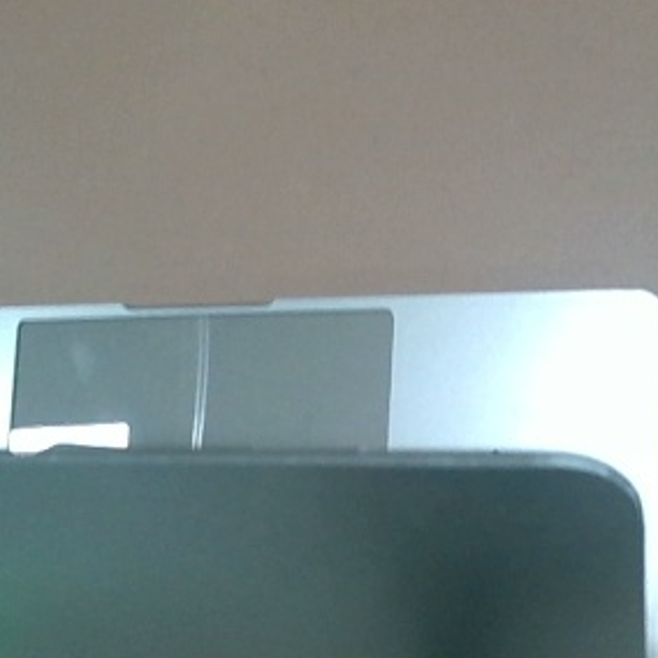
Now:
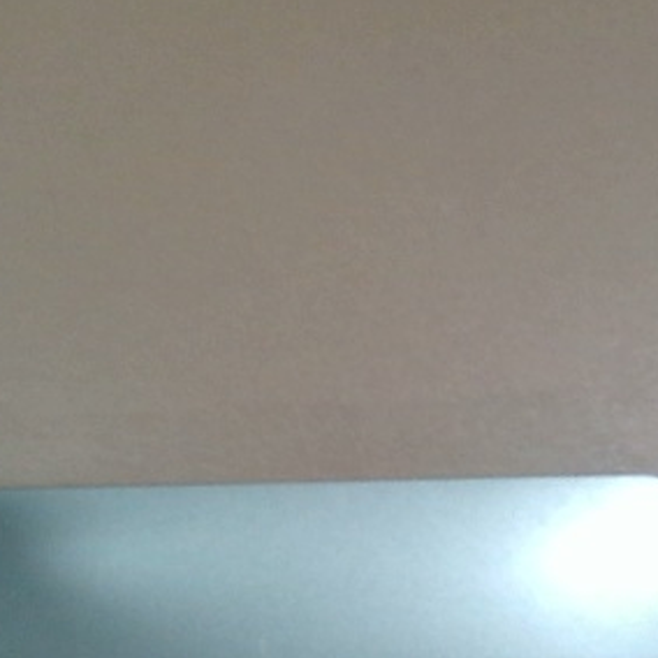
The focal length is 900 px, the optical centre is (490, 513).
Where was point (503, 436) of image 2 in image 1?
[542, 273]
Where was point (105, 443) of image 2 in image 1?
[272, 278]
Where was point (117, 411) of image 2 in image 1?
[281, 257]
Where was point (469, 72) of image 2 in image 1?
[527, 33]
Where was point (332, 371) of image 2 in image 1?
[429, 231]
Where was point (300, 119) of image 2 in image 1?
[411, 63]
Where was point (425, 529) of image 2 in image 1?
[490, 325]
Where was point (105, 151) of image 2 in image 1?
[275, 83]
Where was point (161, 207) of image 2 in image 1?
[314, 121]
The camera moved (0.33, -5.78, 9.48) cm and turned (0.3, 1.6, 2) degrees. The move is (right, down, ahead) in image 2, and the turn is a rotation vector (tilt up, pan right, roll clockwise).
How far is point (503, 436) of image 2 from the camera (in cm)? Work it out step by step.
In image 1: (542, 273)
Lens distortion: small
Without the rotation = (542, 273) rotated by (-0.3, -1.6, -2) degrees = (508, 277)
Disparity in y = 277 - 436 = -159 px
Pixels from centre = 277 - 513 = -236 px
Depth = (focal length * move down - pixels from centre * move ahead) / disparity = (900 * (-5.78) - (-236) * 9.48) / (-159) = (-5202 - (-2237.28)) / (-159) = -2964.72 / (-159) = 18.6 cm
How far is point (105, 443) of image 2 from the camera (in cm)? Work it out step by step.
In image 1: (272, 278)
Lens distortion: small
Without the rotation = (272, 278) rotated by (-0.3, -1.6, -2) degrees = (237, 290)
Disparity in y = 290 - 443 = -153 px
Pixels from centre = 290 - 513 = -223 px
Depth = (focal length * move down - pixels from centre * move ahead) / disparity = (900 * (-5.78) - (-223) * 9.48) / (-153) = (-5202 - (-2114.04)) / (-153) = -3087.96 / (-153) = 20.2 cm
